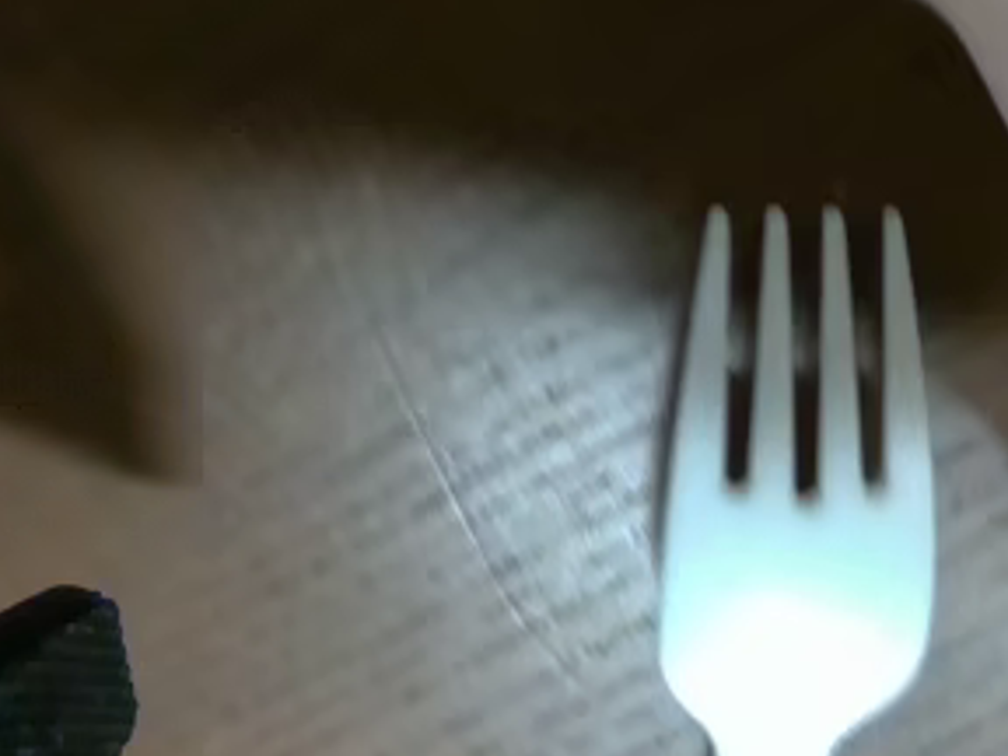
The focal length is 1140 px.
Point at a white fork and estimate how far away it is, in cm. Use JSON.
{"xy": [796, 621], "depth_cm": 11.1}
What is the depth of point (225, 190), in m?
0.102
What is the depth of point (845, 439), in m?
0.109
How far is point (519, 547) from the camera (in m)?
0.116
